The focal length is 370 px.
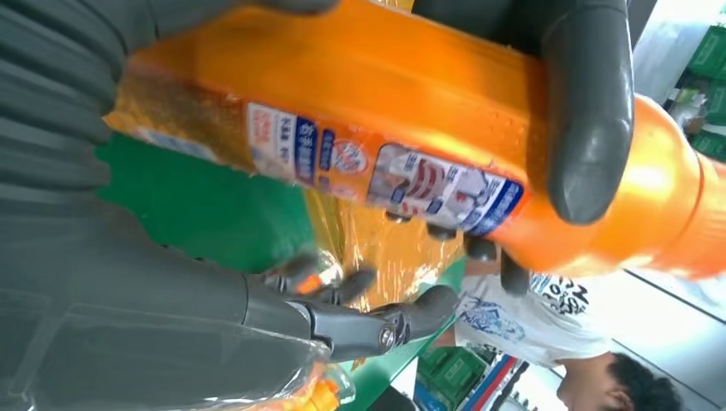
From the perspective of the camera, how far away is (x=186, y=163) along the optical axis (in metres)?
0.253

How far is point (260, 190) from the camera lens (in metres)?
0.308

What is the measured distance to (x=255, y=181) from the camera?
0.300 metres

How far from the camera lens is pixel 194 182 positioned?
262 mm

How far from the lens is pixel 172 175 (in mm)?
248

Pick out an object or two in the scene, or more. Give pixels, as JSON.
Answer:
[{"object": "printed label", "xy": [385, 167]}]

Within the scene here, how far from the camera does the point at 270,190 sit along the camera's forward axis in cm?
31.5

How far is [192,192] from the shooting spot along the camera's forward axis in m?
0.263

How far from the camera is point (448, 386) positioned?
2.831 m
